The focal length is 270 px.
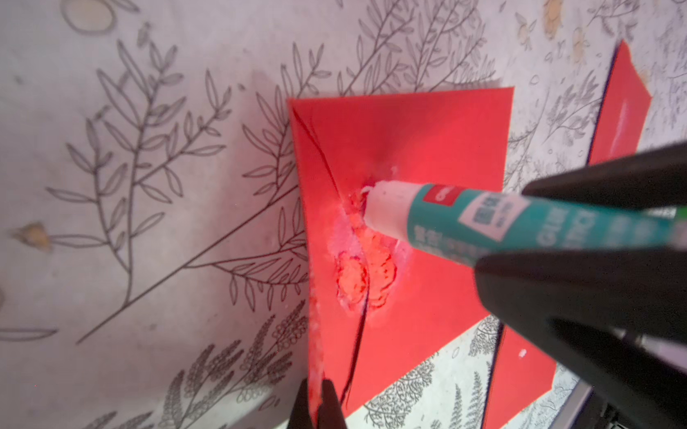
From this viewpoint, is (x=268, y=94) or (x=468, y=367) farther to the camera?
(x=468, y=367)

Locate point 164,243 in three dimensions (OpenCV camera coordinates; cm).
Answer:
(-4.2, 0.6, 6.1)

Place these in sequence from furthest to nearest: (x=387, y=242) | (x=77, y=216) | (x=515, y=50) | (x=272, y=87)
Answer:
(x=515, y=50) → (x=387, y=242) → (x=272, y=87) → (x=77, y=216)

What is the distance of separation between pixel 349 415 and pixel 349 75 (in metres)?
0.11

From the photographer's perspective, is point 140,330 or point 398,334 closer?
point 140,330

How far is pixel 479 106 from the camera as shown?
0.12 meters

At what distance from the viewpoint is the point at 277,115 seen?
7.3 centimetres

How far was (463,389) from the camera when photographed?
15.3 centimetres

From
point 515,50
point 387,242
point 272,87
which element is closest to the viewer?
point 272,87

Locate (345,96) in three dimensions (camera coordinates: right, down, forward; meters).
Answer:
(0.000, -0.033, 0.084)

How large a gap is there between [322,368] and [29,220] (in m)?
0.08

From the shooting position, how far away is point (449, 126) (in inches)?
4.43

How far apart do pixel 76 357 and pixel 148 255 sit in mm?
25

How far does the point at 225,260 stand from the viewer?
69 mm

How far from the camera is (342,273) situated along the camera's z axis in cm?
9.0

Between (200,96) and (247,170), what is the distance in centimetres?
1.8

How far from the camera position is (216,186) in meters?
0.07

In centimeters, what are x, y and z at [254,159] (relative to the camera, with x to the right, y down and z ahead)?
(-2.4, -1.3, 7.1)

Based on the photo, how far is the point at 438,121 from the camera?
4.26 inches

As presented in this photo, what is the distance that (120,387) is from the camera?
0.06 meters

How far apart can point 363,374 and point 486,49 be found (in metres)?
0.13

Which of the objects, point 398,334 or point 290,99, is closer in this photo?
point 290,99

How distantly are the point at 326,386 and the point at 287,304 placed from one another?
0.03 meters
